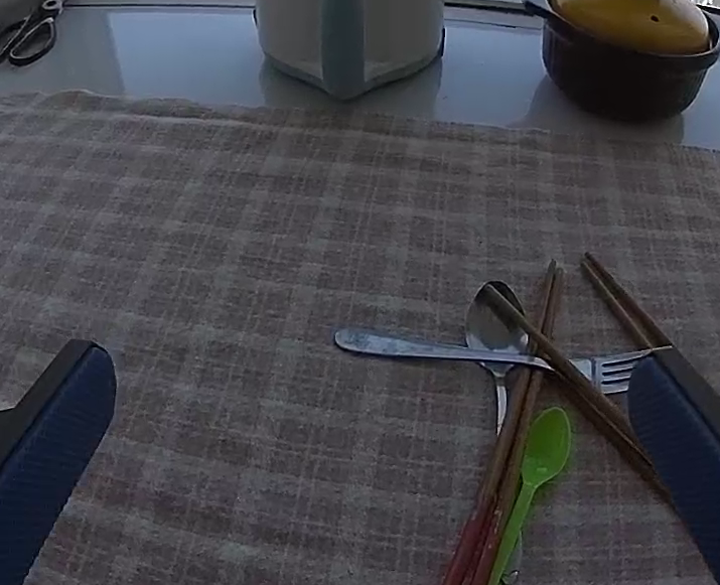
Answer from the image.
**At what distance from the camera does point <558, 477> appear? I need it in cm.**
28.4 cm, roughly.

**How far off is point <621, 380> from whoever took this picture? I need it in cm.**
Somewhere near 31.5 cm.

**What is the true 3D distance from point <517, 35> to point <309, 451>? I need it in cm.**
47.8 cm or so.

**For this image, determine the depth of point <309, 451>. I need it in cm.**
The depth is 29.5 cm.

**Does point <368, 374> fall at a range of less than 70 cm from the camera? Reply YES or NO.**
YES

